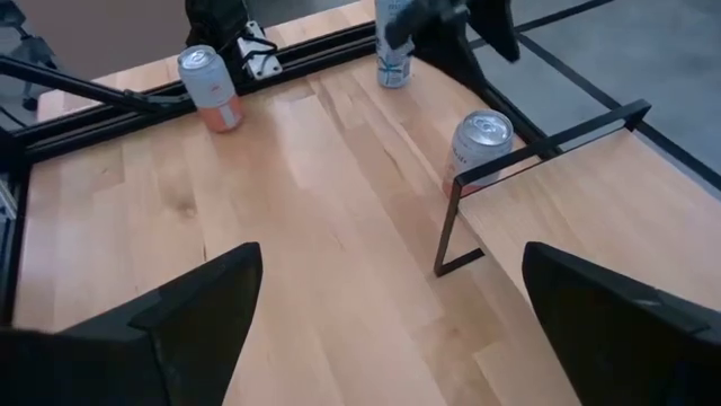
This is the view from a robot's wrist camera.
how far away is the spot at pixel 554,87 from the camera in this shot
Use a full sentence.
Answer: The spot at pixel 554,87 lies at roughly 1.826 m from the camera.
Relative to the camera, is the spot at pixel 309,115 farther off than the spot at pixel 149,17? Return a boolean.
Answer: False
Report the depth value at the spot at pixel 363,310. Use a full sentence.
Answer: The distance from the camera to the spot at pixel 363,310 is 0.418 m.
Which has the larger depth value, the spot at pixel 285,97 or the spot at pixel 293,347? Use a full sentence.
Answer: Between the spot at pixel 285,97 and the spot at pixel 293,347, the more distant from the lens is the spot at pixel 285,97.
